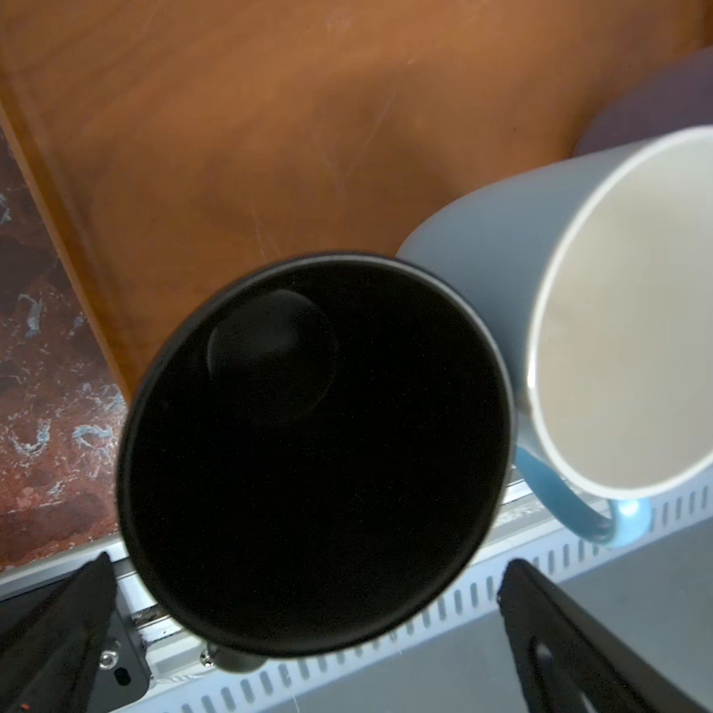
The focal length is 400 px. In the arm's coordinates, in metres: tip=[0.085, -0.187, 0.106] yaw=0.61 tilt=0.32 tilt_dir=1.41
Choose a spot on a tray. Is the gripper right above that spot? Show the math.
Tray: at (226, 135)
Going straight down, the gripper lands at: (253, 418)
Offset right in the image ~ -0.008 m
Offset up in the image ~ 0.113 m
Image right, in the arm's axes = (cos(yaw), sin(yaw)) = (cos(0.61), sin(0.61)) = (0.820, 0.573)
Image up, in the arm's axes = (-sin(yaw), cos(yaw)) = (-0.573, 0.820)
Move = offset right * image right + offset up * image up = -0.008 * (0.820, 0.573) + 0.113 * (-0.573, 0.820) = (-0.071, 0.088) m
Target = tip + move = (0.085, -0.187) + (-0.071, 0.088) = (0.014, -0.099) m
Length of the move = sqrt((-0.071)**2 + 0.088**2) = 0.113 m
Lined up (within 0.02 m)? 0.113 >= 0.02, so no
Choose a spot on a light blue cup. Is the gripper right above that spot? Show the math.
Light blue cup: at (666, 369)
Going straight down, the gripper lands at: (253, 418)
Offset right in the image ~ 0.117 m
Offset up in the image ~ 0.039 m
Image right, in the arm's axes = (cos(yaw), sin(yaw)) = (cos(0.61), sin(0.61)) = (0.820, 0.573)
Image up, in the arm's axes = (-sin(yaw), cos(yaw)) = (-0.573, 0.820)
Move = offset right * image right + offset up * image up = 0.117 * (0.820, 0.573) + 0.039 * (-0.573, 0.820) = (0.074, 0.099) m
Target = tip + move = (0.085, -0.187) + (0.074, 0.099) = (0.159, -0.088) m
Length of the move = sqrt(0.074**2 + 0.099**2) = 0.124 m
Lined up (within 0.02 m)? 0.124 >= 0.02, so no
